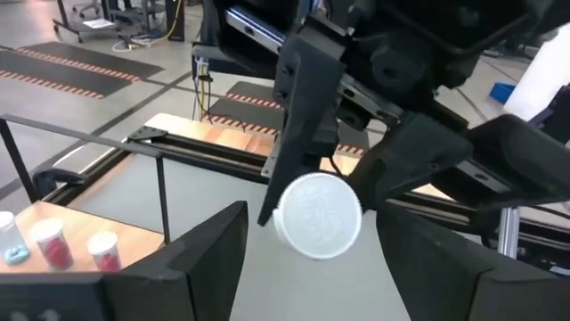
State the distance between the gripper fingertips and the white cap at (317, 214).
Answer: around 1.7 centimeters
